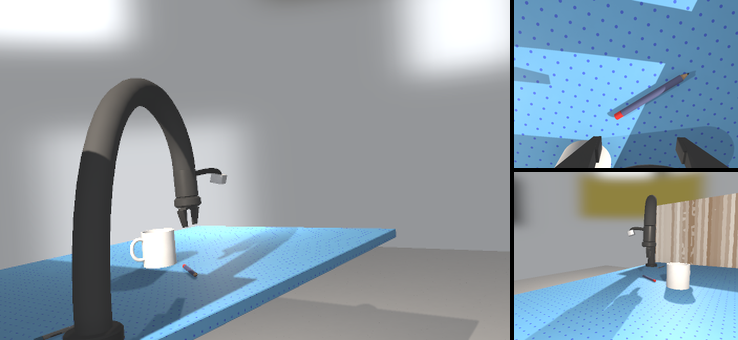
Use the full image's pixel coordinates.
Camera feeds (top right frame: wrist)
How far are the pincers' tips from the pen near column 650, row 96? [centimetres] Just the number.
10.7
